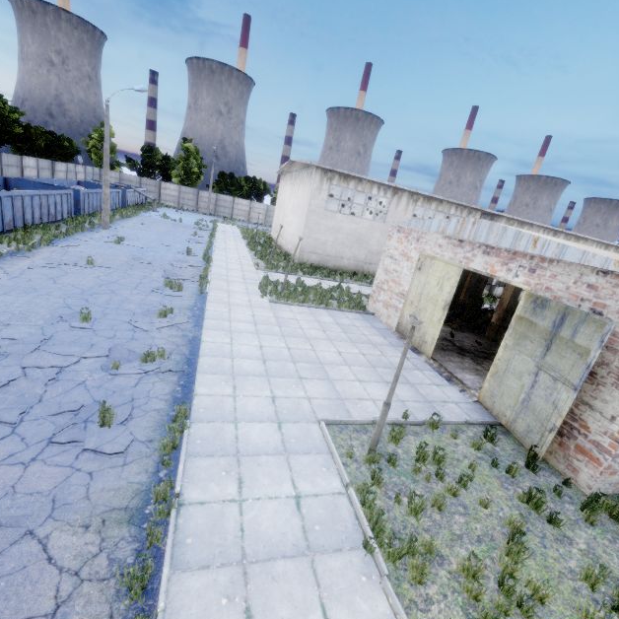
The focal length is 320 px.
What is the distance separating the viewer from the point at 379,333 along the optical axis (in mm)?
15033

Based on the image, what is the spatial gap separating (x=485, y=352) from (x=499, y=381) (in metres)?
6.31

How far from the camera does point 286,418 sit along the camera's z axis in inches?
303

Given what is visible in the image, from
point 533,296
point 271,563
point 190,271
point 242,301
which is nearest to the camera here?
point 271,563

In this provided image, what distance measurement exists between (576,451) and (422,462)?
13.0 ft

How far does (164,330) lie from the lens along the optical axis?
34.9ft

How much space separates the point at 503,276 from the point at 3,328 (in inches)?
587

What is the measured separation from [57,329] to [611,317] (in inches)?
575

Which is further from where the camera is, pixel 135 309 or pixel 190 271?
pixel 190 271

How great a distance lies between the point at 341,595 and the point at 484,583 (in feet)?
7.88

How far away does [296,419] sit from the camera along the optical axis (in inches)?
305

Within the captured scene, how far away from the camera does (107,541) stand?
4379 millimetres

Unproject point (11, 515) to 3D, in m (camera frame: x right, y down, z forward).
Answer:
(-4.22, 2.90, 4.43)

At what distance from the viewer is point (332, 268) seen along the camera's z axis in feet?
91.1

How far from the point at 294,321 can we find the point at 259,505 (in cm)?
914

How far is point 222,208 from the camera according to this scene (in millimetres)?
54306

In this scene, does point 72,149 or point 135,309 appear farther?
point 72,149

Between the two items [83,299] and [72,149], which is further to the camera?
[72,149]

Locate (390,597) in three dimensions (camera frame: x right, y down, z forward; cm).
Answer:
(113, 401, 438)

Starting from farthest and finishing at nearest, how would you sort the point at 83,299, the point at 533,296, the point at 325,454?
the point at 83,299, the point at 533,296, the point at 325,454

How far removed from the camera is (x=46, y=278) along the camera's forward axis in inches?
502

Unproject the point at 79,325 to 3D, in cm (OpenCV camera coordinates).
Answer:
(-706, 50, 964)

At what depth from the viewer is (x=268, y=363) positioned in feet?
33.1
